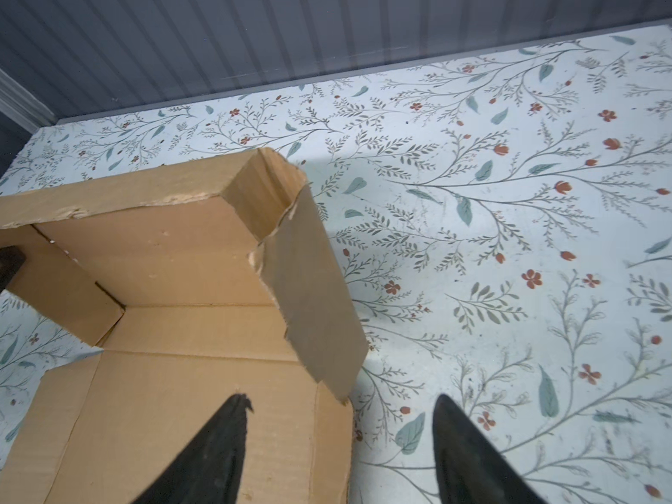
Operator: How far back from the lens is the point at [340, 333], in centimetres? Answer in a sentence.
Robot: The point at [340, 333] lies at roughly 19 cm from the camera.
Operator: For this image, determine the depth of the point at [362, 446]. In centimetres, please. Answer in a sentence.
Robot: The distance between the lens and the point at [362, 446] is 25 cm.
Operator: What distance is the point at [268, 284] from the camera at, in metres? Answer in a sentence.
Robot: In this image, the depth of the point at [268, 284] is roughly 0.13 m.
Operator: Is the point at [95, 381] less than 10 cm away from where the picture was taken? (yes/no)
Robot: no
